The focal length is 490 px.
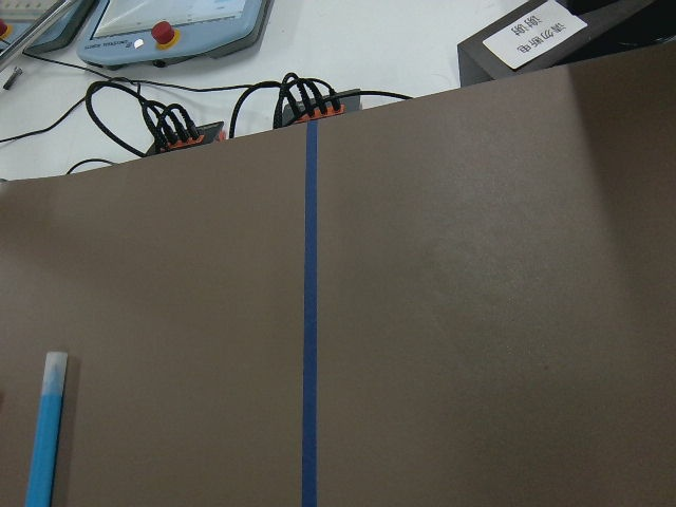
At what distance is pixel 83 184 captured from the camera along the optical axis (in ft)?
1.608

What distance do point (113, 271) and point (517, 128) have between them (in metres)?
0.363

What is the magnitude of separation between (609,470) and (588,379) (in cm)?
5.1

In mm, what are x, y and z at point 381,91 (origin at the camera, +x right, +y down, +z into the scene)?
(49, -179, 543)

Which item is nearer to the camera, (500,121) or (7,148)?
(500,121)

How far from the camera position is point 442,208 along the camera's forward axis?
0.371 m

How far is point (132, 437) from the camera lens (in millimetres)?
364

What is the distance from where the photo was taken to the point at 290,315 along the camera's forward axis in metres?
0.369

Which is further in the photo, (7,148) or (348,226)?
(7,148)

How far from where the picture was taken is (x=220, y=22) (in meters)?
0.651

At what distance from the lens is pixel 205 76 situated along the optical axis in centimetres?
66.3

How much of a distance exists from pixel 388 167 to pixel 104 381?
287 mm

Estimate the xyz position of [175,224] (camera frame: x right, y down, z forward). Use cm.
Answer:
(-14.5, -2.5, 43.7)

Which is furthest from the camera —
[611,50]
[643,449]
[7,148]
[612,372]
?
[7,148]

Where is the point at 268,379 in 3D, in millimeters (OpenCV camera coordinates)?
(-50, 93, 353)

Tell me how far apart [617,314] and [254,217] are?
0.917 ft

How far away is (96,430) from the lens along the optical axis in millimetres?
374

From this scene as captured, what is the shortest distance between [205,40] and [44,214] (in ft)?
1.025

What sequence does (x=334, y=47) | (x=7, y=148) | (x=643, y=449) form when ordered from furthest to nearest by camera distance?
1. (x=7, y=148)
2. (x=334, y=47)
3. (x=643, y=449)

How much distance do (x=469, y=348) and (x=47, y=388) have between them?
1.080 ft

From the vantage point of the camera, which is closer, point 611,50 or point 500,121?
point 500,121

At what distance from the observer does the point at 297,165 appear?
0.426 metres

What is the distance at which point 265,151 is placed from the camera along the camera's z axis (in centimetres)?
44.2
